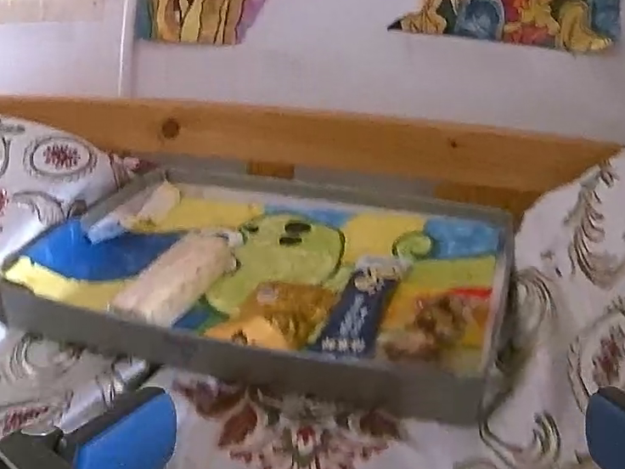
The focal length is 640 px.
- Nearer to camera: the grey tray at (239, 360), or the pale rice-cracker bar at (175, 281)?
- the grey tray
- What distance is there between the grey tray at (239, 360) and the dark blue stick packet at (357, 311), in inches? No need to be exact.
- 4 inches
